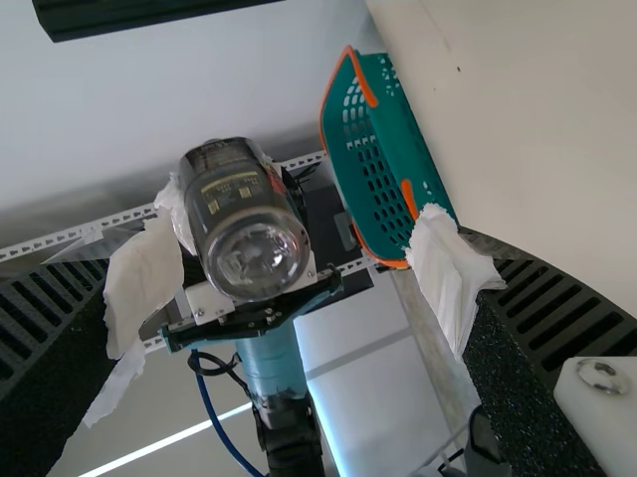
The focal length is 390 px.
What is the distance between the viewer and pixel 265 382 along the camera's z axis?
36.8cm

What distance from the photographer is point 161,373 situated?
2276mm

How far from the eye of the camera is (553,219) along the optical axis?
43.5 centimetres

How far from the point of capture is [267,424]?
1.288 ft

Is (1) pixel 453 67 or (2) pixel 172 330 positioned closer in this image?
(2) pixel 172 330

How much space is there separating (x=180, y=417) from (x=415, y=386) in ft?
4.858

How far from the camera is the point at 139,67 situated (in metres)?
0.679

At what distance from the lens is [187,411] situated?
2.284 meters

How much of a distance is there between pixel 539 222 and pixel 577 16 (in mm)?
214

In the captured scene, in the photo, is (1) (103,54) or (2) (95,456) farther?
(2) (95,456)

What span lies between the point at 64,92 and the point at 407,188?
2.011 ft

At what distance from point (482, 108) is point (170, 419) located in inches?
95.29

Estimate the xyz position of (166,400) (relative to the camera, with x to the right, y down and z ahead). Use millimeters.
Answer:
(-893, 957, 2271)

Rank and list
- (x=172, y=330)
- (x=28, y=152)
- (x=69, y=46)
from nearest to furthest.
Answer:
1. (x=172, y=330)
2. (x=69, y=46)
3. (x=28, y=152)

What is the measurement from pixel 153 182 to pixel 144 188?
45mm

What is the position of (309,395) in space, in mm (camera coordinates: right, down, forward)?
(-10, 162, 401)

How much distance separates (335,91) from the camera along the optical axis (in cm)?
79.0

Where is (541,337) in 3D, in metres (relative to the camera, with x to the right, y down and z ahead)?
(0.040, 0.018, 0.069)

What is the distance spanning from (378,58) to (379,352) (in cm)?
220.5

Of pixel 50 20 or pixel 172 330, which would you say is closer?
pixel 172 330

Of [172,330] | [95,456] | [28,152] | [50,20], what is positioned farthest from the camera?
[95,456]

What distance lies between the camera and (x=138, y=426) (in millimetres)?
2244

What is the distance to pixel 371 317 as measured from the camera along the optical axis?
256.3cm
